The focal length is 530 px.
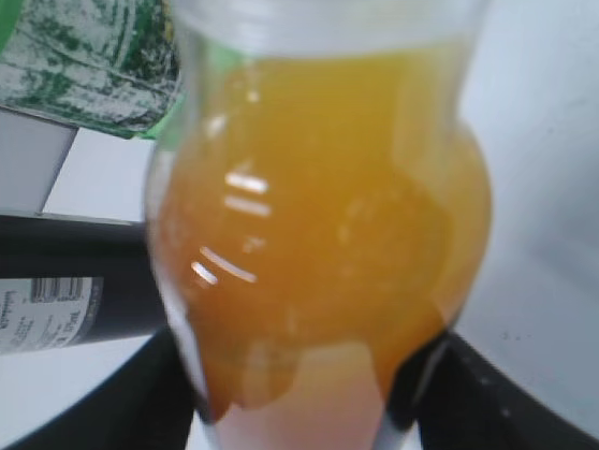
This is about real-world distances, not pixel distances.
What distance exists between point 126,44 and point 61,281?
0.340 ft

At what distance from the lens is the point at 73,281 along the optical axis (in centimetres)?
21.8

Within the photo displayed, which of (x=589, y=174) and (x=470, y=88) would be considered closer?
(x=589, y=174)

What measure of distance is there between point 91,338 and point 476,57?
0.679 feet

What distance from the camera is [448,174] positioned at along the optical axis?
0.737ft

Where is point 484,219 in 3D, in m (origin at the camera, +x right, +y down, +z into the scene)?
(0.074, -0.002, 0.213)

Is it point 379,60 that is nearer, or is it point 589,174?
point 589,174

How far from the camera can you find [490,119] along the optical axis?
215 millimetres

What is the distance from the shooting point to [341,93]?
246 millimetres

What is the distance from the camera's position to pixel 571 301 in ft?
0.63

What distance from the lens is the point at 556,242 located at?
0.20 m

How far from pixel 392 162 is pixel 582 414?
0.392 ft

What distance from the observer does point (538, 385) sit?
0.20 m

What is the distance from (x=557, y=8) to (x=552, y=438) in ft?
0.60

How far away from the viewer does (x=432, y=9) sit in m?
0.23

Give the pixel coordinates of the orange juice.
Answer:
[315, 227]

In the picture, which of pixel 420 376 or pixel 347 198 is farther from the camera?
pixel 347 198

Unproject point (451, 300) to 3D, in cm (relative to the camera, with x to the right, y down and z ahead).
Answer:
(6.1, 3.0, 21.2)
